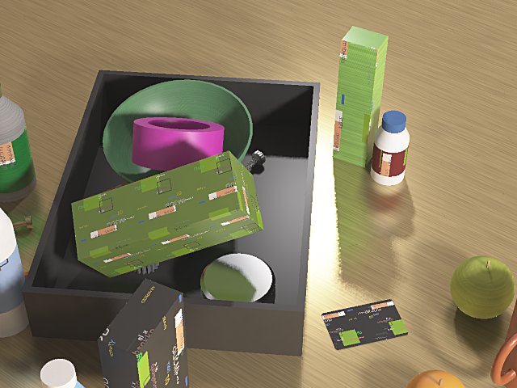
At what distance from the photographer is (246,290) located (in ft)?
3.605

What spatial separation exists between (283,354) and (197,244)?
15.7 cm

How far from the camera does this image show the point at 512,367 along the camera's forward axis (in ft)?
3.369

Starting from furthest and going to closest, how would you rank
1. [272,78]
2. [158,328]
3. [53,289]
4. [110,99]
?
1. [272,78]
2. [110,99]
3. [53,289]
4. [158,328]

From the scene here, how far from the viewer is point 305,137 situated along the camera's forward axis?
1.349 meters

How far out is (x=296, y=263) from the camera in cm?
117.7

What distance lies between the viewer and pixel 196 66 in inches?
57.95

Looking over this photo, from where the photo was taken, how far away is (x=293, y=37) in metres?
1.530

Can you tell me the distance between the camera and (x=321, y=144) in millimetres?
1343

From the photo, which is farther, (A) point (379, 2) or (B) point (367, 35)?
(A) point (379, 2)

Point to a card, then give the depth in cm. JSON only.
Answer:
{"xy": [364, 324], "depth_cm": 111.2}

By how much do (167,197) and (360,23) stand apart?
0.612 metres

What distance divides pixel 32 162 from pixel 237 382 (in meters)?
0.413

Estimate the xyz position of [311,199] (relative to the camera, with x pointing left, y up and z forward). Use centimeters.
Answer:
(-6.2, -0.6, 115.4)

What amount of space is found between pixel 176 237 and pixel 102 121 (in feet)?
1.045

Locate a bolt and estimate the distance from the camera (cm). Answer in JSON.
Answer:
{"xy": [256, 160], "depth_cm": 129.5}

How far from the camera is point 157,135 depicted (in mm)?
1150

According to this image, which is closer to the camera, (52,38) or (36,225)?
(36,225)

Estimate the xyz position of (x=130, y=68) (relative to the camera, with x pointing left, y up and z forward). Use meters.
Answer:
(0.190, 0.187, 1.468)
